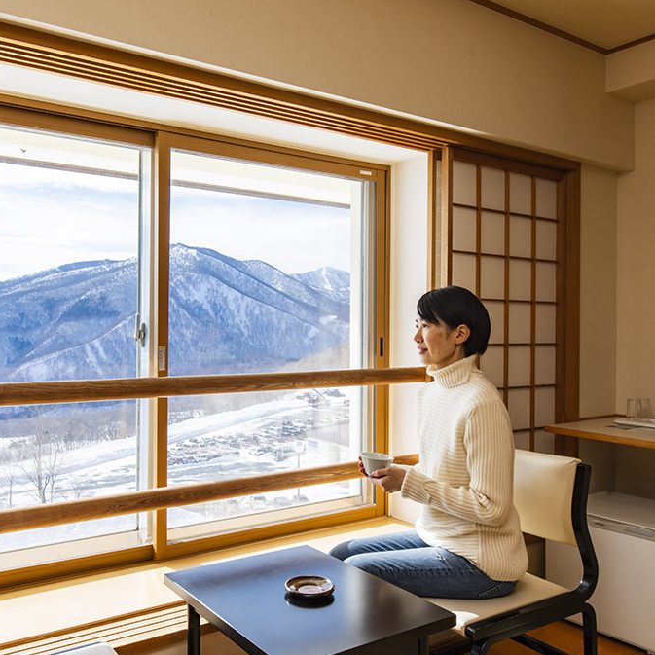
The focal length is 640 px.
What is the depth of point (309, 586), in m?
1.626
